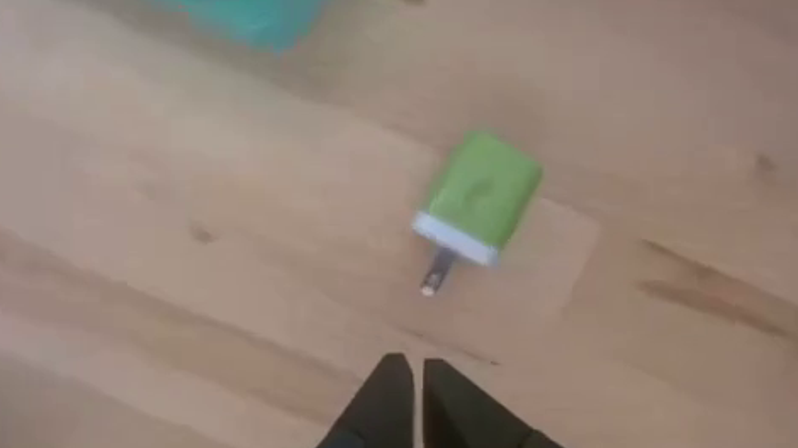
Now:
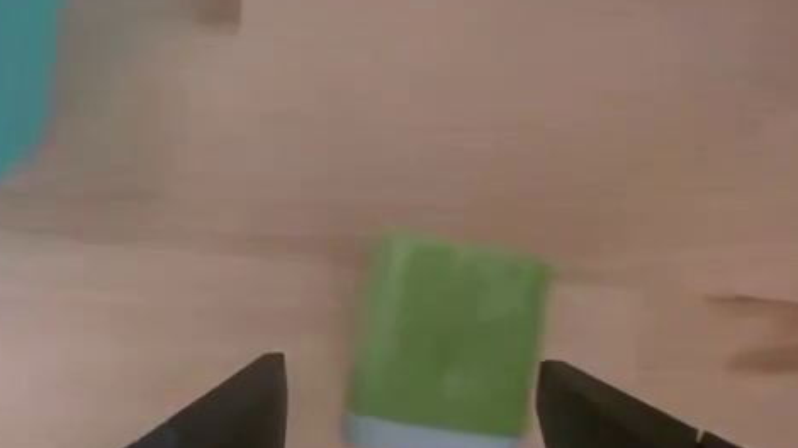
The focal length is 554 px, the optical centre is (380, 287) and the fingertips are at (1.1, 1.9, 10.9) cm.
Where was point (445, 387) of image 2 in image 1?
[471, 209]
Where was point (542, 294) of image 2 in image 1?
[534, 184]
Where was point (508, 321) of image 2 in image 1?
[512, 186]
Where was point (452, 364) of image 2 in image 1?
[480, 198]
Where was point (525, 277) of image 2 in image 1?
[528, 170]
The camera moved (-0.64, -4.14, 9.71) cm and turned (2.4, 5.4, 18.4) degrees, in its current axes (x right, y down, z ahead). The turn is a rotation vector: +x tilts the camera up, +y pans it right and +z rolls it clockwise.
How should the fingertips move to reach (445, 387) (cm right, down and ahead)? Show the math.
Match in image 1: (471, 209)
Lens distortion: small
With the camera's turn undone = (471, 209) rotated by (-2.4, -5.4, -18.4) degrees = (393, 217)
Shift in y = 217 - 387 = -170 px
Pixels from centre = 217 - 287 = -70 px
Depth = (focal length · move down - pixels from centre · move ahead) / shift = (554 · (-4.14) - (-70) · 9.71) / (-170) = (-2293.56 - (-679.7)) / (-170) = -1613.86 / (-170) = 9.5 cm
Right of the camera = (x - centre x) · depth / focal length = (445 - 380) · 9.5 / 554 = 1.1 cm
Down from the camera = (y - centre y) · depth / focal length = (387 - 287) · 9.5 / 554 = 1.7 cm
Offset = (right, down, depth) - fingertips = (1.1, 1.7, 9.5) - (1.1, 1.9, 10.9) = (0.0, -0.2, -1.4) cm
Between the fingers? yes
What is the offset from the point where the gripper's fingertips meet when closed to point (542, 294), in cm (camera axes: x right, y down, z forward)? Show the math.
Match in image 1: (534, 184)
Lens distortion: small
With the camera's turn undone = (534, 184) rotated by (-2.4, -5.4, -18.4) degrees = (444, 175)
Shift in y = 175 - 294 = -119 px
Pixels from centre = 175 - 287 = -112 px
Depth = (focal length · move down - pixels from centre · move ahead) / shift = (554 · (-4.14) - (-112) · 9.71) / (-119) = (-2293.56 - (-1087.52)) / (-119) = -1206.04 / (-119) = 10.1 cm
Right of the camera = (x - centre x) · depth / focal length = (542 - 380) · 10.1 / 554 = 3.0 cm
Down from the camera = (y - centre y) · depth / focal length = (294 - 287) · 10.1 / 554 = 0.1 cm
Offset = (right, down, depth) - fingertips = (3.0, 0.1, 10.1) - (1.1, 1.9, 10.9) = (1.9, -1.8, -0.8) cm
Between the fingers? no
